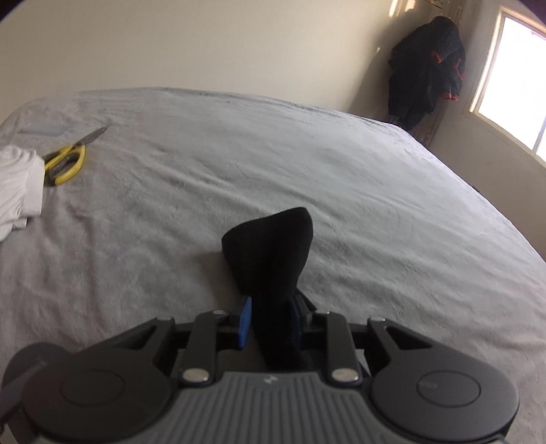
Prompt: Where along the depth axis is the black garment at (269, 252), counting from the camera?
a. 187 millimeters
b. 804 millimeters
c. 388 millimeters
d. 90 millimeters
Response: a. 187 millimeters

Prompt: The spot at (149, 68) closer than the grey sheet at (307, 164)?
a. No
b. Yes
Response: a. No

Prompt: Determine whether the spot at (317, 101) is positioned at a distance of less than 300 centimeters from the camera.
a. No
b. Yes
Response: b. Yes

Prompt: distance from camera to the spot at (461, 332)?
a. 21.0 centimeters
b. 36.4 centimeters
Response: a. 21.0 centimeters

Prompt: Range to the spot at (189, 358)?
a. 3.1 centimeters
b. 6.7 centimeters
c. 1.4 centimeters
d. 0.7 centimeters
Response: b. 6.7 centimeters

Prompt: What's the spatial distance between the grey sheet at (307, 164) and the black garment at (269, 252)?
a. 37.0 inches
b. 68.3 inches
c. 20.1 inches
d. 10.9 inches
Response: d. 10.9 inches

